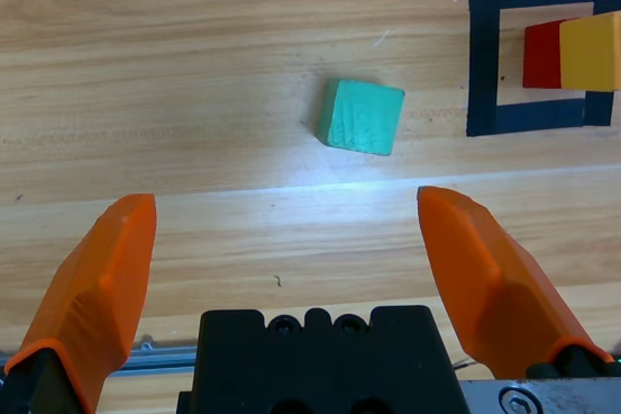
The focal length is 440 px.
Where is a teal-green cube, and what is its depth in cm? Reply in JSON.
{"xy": [363, 111], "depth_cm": 26.0}
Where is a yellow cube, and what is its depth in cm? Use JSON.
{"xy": [590, 38], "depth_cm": 23.0}
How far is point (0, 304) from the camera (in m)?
0.324
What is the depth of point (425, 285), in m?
0.328
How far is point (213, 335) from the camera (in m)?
0.076
